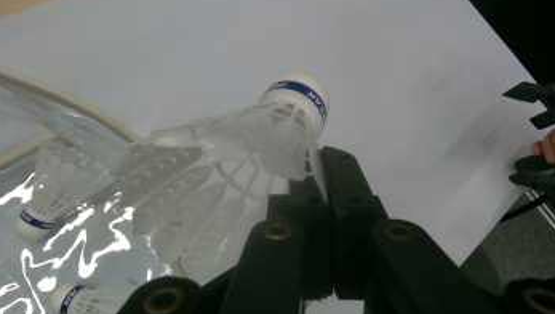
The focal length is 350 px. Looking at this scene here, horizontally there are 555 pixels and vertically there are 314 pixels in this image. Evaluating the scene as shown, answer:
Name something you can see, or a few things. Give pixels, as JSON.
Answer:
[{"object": "white shuttlecock", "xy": [245, 144]}]

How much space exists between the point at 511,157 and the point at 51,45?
0.571 meters

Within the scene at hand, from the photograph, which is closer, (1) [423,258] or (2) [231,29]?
(1) [423,258]

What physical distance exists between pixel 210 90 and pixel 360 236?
0.328m

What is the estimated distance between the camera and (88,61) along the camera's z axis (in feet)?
1.157

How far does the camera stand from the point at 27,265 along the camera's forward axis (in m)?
0.299

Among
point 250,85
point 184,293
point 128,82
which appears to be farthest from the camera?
point 250,85

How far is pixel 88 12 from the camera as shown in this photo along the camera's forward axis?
0.364m

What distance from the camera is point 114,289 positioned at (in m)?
0.306

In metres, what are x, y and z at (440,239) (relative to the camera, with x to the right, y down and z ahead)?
(0.196, 0.099, 0.411)

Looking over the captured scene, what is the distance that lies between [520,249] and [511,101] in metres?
1.042

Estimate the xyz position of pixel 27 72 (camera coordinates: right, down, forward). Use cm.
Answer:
(-23.9, -8.1, 33.5)

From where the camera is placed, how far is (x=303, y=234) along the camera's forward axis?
7.2 cm

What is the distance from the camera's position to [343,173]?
0.095 m

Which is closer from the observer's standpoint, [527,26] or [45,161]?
[45,161]

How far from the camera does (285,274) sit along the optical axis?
0.197 ft

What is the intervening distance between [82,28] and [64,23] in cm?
1.7

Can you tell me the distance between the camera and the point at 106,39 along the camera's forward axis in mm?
363
